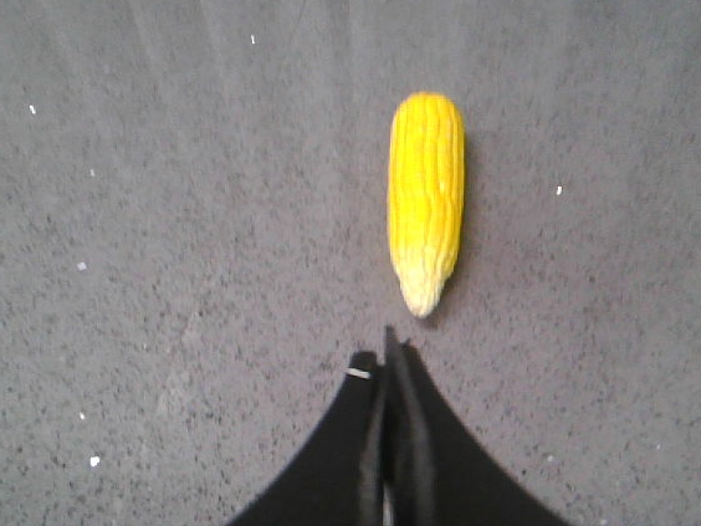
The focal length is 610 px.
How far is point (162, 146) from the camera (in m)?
0.47
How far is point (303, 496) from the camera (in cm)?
6.9
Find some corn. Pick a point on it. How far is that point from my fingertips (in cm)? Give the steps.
Where the fingertips would meet: at (392, 396), depth ≈ 11.7 cm
Corn: at (425, 154), depth ≈ 38.9 cm
Forward = object depth − fingertip depth = 38.9 − 11.7 = 27.2 cm
Right of the fingertips ≈ 2.8 cm
Down from the fingertips ≈ -7.8 cm
Distance = √(forward² + right² + down²) = √(27.2² + 2.8² + (-7.8)²) = 28.4 cm
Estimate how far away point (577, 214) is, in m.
0.41
